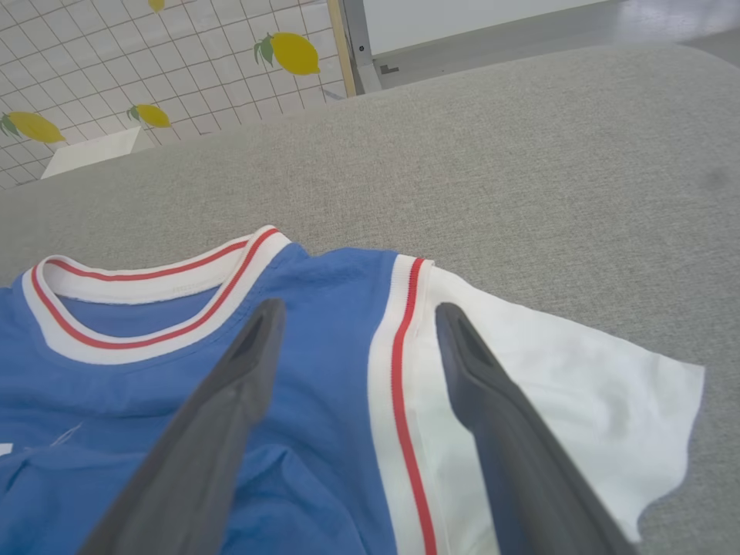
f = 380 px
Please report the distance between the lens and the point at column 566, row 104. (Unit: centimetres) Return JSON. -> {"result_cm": 28.0}
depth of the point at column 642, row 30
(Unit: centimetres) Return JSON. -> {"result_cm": 94.9}
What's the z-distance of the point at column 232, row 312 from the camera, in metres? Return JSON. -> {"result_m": 0.199}
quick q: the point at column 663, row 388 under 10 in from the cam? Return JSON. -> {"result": true}
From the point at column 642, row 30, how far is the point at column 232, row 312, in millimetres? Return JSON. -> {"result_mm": 1236}
